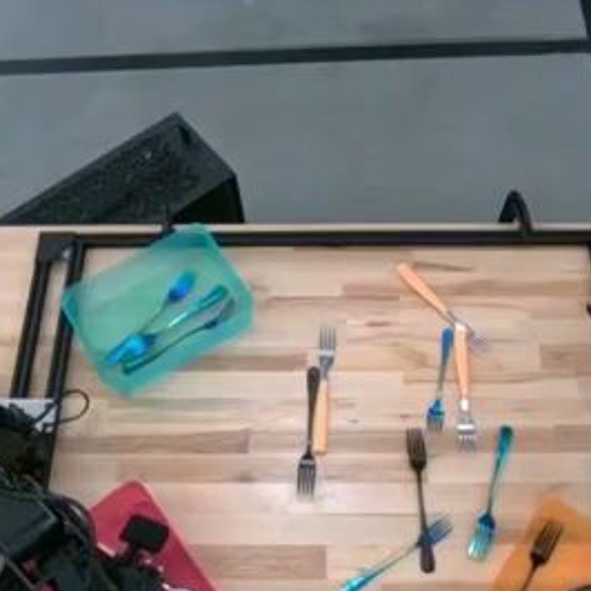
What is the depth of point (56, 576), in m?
0.748
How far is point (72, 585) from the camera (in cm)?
73.6
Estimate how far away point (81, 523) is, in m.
0.766
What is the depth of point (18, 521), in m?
0.729
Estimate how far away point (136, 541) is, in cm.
89.3
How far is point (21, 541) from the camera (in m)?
0.731
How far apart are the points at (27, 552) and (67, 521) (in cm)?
4.8
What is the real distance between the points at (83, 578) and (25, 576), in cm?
5.9
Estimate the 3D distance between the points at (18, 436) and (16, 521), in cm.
19.4
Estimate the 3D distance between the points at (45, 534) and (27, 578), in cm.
5.3
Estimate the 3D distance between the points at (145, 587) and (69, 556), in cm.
11.2
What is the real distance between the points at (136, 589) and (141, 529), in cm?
9.2
